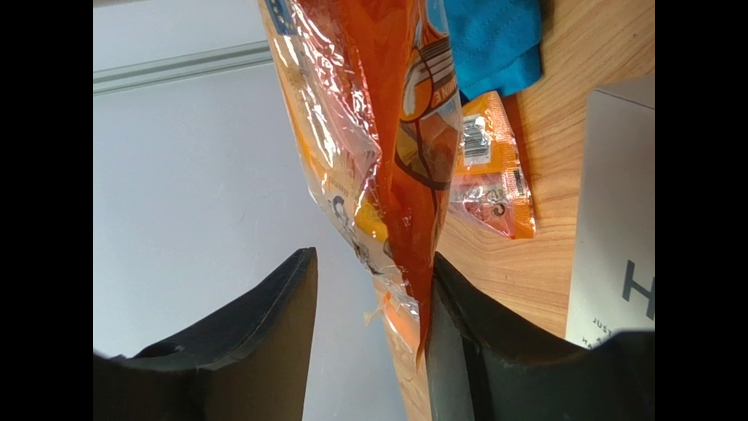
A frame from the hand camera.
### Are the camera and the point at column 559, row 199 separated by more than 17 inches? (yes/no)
no

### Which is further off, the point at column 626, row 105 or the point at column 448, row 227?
the point at column 448, row 227

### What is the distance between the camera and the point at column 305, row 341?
4.8 inches

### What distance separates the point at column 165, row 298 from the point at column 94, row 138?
11.8 inches

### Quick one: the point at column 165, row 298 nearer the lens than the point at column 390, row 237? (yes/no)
no

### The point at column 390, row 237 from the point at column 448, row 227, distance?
10.3 inches

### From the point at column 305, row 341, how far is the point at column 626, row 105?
3.8 inches

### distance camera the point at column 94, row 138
30.8 inches

